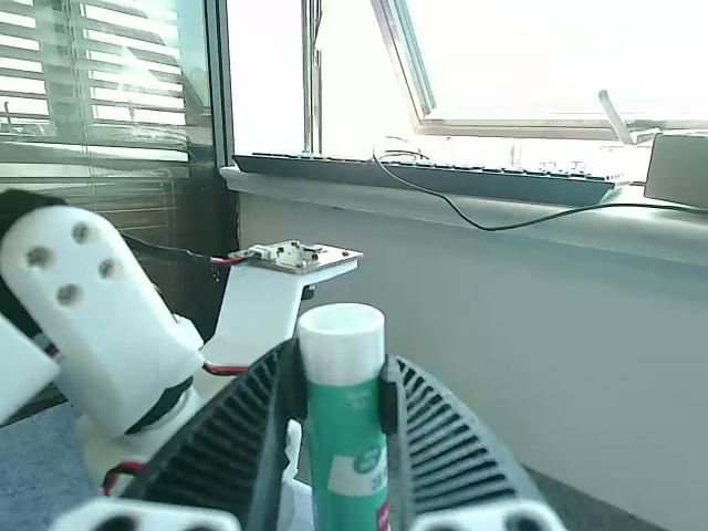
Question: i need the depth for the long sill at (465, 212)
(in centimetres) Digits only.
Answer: 48.8

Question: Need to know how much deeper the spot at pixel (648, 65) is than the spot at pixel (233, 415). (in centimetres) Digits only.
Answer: 75.8

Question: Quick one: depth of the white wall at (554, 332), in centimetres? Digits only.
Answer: 46.7

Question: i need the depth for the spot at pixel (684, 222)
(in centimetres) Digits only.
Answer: 38.2

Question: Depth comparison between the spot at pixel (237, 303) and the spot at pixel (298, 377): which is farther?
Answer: spot at pixel (237, 303)

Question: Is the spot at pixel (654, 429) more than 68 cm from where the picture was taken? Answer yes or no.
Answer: No

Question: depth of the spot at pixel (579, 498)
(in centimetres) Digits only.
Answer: 47.2

